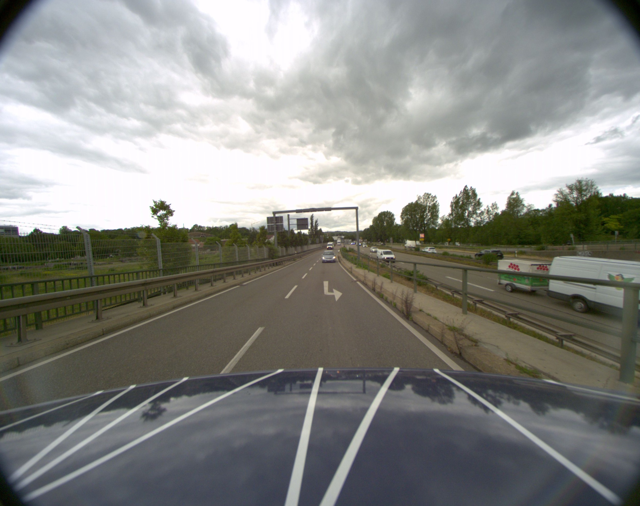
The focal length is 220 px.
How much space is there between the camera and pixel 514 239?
5641cm

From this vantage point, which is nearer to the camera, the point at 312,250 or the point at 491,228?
the point at 312,250

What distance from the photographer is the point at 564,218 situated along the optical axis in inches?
1669

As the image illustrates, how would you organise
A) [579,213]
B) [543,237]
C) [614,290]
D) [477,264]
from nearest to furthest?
[614,290]
[477,264]
[579,213]
[543,237]

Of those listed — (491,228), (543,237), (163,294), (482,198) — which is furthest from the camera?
(482,198)

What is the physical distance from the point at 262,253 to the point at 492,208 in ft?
235

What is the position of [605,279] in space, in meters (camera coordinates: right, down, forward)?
(13.30, 1.10, 10.52)

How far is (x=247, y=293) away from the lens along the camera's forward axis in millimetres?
9841

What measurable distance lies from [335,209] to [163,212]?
21513 mm

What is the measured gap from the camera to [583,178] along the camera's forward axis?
1611 inches

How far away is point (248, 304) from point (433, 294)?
12314 millimetres

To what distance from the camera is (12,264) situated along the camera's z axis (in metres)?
4.48

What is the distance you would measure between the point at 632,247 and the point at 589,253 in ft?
21.7

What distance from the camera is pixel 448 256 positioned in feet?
116

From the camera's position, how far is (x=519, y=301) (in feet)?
44.2

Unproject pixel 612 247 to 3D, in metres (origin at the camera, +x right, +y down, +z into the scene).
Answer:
(41.26, -1.08, 31.80)

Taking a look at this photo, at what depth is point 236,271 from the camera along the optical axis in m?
13.3

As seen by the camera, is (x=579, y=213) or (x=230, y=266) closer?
(x=230, y=266)

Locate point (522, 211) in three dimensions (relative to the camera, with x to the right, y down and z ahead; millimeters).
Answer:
(49311, -10669, 55141)

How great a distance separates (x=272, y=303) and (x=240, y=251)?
9.96 m

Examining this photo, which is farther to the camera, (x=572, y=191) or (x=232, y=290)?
(x=572, y=191)

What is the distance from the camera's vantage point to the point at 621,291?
954 centimetres

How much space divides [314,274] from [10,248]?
13.8m
